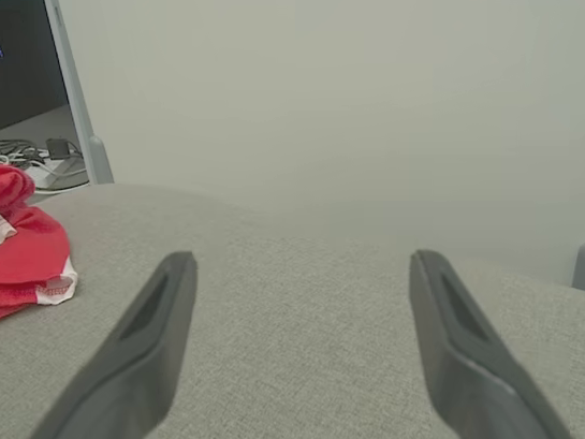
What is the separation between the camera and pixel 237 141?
91.8 cm

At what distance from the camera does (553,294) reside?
1.209 feet

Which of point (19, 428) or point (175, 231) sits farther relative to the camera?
point (175, 231)

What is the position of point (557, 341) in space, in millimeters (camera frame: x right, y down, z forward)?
(158, 73, 314)

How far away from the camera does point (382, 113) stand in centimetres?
73.0

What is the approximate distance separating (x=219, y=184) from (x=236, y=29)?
0.963 feet

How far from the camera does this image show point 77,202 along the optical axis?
57.3 cm

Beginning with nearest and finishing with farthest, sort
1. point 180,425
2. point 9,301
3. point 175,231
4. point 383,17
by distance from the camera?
point 180,425 < point 9,301 < point 175,231 < point 383,17

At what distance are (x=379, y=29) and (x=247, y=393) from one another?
1.769 ft

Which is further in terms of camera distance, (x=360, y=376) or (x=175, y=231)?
(x=175, y=231)

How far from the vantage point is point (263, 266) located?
41.0 cm

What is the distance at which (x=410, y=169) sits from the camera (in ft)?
2.439

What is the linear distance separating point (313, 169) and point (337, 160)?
0.051m

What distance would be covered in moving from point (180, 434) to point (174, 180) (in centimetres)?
84.2

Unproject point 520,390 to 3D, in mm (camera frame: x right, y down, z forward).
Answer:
(32, 24, 74)

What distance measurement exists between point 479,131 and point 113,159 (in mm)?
803

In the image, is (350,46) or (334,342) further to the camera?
(350,46)

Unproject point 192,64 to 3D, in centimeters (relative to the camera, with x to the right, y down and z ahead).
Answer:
(-17.1, -26.5, 90.1)

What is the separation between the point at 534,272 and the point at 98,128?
0.905 metres

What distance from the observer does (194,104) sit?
940mm

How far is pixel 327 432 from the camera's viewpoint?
0.853 ft

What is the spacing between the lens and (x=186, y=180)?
1.044 metres

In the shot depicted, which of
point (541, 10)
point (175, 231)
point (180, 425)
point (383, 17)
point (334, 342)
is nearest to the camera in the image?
point (180, 425)
